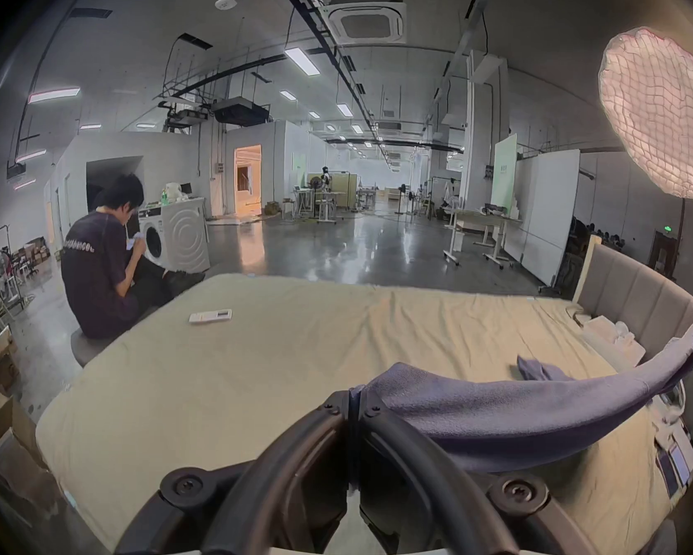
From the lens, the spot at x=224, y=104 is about 182.6 in away.
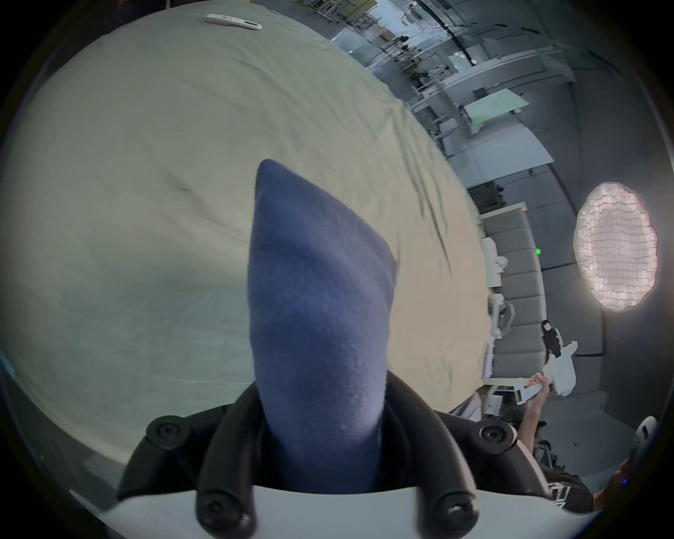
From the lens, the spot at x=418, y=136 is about 26.2 in away.
